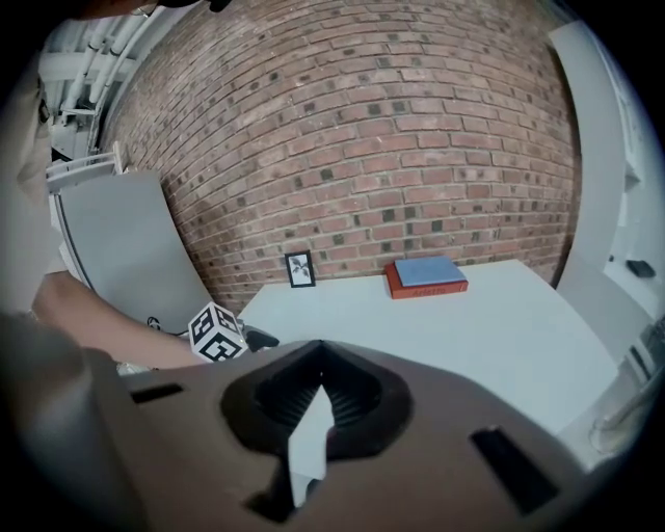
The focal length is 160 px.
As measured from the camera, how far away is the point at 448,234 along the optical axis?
19.59 inches

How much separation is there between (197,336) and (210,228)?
0.656 meters

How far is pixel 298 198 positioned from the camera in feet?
1.752

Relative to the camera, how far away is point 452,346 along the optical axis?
28.1cm

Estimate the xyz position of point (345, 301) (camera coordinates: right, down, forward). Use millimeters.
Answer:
(62, 124, 524)

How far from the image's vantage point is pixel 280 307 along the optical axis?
1.896ft

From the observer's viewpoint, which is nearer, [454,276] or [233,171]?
[454,276]

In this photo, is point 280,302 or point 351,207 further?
point 280,302

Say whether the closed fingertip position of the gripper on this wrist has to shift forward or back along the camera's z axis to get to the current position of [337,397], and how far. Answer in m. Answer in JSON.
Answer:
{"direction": "back", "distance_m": 0.021}

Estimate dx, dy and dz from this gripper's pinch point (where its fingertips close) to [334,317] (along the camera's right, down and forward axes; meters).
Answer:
(0.028, 0.108, 0.365)

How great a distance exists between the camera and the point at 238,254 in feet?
2.279

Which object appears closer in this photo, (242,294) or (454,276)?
(454,276)

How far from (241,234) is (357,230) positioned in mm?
497

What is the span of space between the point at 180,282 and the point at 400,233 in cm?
102.5

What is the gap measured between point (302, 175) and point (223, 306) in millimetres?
930

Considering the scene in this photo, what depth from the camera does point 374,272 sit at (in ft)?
2.050

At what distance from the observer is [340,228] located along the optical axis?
56.3 cm

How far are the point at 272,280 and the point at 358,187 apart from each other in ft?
1.805

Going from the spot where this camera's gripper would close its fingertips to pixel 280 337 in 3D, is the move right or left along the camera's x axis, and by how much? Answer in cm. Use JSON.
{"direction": "left", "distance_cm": 13.6}

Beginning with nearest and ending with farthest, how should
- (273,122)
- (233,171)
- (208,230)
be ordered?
(273,122) < (233,171) < (208,230)

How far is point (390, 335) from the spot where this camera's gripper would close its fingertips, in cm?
33.4

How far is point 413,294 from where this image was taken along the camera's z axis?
450 millimetres

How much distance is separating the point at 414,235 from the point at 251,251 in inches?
26.64

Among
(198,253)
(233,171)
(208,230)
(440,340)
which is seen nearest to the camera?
(440,340)

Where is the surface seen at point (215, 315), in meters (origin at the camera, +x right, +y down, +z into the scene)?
(-0.175, 0.078, 0.211)

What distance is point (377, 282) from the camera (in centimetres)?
57.8

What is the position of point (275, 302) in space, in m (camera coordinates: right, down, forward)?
(-0.205, 0.150, 0.605)
